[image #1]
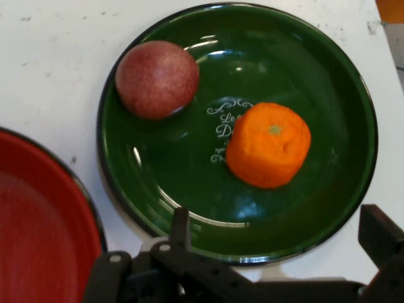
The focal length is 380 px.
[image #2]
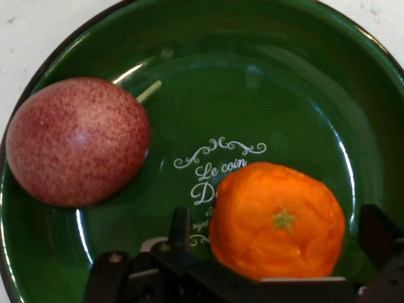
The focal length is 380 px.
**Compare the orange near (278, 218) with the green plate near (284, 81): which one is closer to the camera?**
the orange

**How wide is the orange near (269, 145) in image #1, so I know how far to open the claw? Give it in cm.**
5.9cm

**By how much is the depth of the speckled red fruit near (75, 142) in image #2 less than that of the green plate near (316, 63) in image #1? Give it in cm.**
18.7cm

